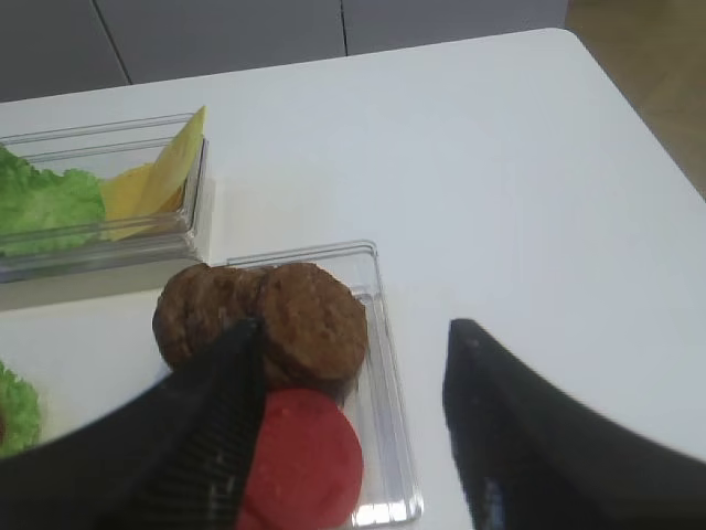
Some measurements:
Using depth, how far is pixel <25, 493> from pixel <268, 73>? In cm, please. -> Best guess: 65.9cm.
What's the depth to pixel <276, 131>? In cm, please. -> Depth: 58.3cm.
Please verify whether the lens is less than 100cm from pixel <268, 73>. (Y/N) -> Y.
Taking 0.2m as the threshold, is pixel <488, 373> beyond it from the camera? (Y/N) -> N.
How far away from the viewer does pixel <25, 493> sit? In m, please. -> 0.053m from the camera.
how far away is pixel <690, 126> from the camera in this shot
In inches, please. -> Its depth is about 67.6in.
